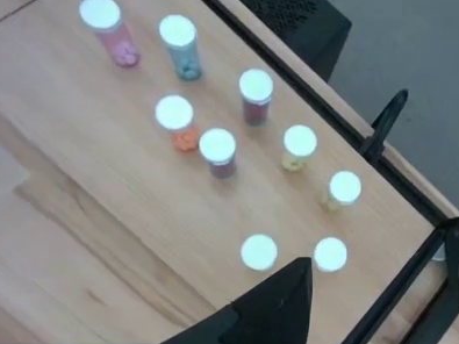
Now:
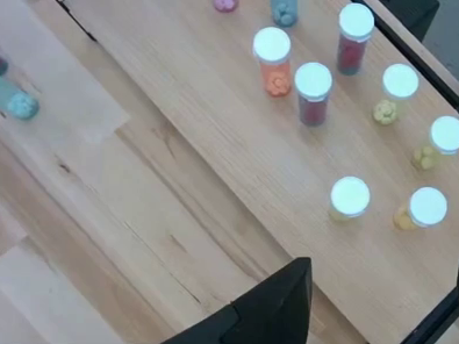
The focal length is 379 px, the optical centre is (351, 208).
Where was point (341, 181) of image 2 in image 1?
[249, 239]
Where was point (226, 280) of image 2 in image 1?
[152, 330]
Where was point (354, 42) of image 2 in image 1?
[257, 105]
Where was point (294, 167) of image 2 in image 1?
[208, 219]
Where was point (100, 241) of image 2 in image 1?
[7, 305]
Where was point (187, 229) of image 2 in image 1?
[104, 283]
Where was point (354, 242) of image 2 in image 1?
hidden
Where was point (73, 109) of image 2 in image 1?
out of view
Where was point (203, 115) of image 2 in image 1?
[112, 174]
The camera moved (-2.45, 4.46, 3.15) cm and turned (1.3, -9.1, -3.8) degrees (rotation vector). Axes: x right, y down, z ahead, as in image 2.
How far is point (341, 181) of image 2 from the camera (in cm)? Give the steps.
Match in image 1: (249, 239)
Lens distortion: small
Corrected for the turn = (249, 239) rotated by (-1.3, 9.1, 3.8) degrees = (309, 242)
Parallax in y = 242 - 181 = 61 px
Pixels from centre = 242 - 208 = 34 px
Depth = (focal length * move down - pixels from centre * move ahead) / parallax = (379 * 4.46 - 34 * 3.15) / 61 = (1690.34 - 107.1) / 61 = 1583.24 / 61 = 26.0 cm
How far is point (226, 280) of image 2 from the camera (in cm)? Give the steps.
Match in image 1: (152, 330)
Lens distortion: small
Corrected for the turn = (152, 330) rotated by (-1.3, 9.1, 3.8) degrees = (215, 320)
Parallax in y = 320 - 280 = 40 px
Pixels from centre = 320 - 208 = 112 px
Depth = (focal length * move down - pixels from centre * move ahead) / parallax = (379 * 4.46 - 112 * 3.15) / 40 = (1690.34 - 352.8) / 40 = 1337.54 / 40 = 33.4 cm
